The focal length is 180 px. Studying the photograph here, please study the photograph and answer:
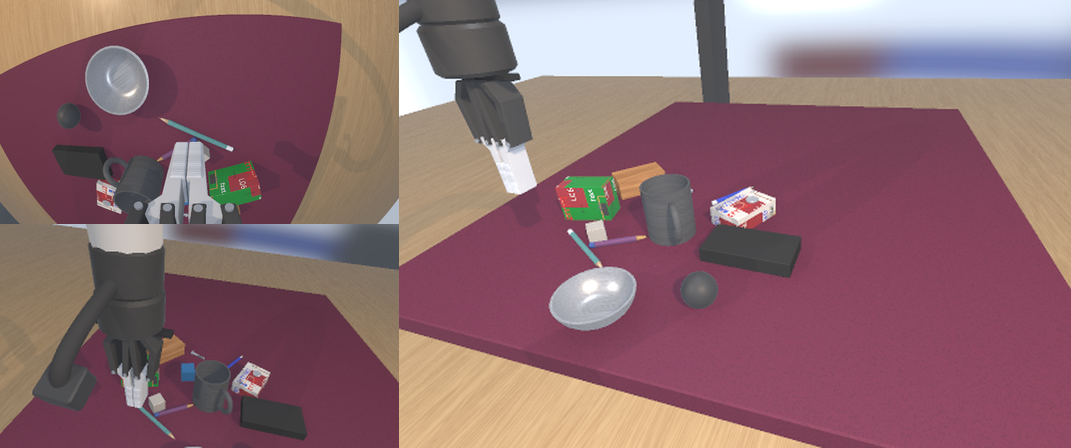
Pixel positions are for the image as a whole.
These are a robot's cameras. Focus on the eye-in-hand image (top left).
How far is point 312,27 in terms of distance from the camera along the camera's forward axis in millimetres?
212

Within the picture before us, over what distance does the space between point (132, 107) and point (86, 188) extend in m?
0.29

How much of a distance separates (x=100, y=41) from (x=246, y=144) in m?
0.28

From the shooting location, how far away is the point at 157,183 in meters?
0.27

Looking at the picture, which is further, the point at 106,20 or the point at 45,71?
the point at 106,20

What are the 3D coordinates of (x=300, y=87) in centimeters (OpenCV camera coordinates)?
(15.8, -3.8, 25.2)

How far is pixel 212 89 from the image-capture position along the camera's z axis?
0.25 meters

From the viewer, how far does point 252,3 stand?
0.74 m

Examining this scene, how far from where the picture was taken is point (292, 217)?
41.5 centimetres

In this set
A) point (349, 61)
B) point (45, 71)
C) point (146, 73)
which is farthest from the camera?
point (349, 61)

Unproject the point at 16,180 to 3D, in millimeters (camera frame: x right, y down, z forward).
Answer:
(-2390, 897, 1376)

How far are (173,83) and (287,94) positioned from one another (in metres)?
0.17

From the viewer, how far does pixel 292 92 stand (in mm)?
256

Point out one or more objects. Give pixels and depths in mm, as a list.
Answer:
- mug (136, 180): 248 mm
- ball (68, 116): 229 mm
- pen (197, 134): 277 mm
- bowl (116, 80): 241 mm
- box (234, 184): 274 mm

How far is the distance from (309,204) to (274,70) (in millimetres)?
1856

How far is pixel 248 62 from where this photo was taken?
23.8 centimetres

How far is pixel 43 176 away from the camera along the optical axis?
347 millimetres

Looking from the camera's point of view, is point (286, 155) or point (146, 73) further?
point (286, 155)
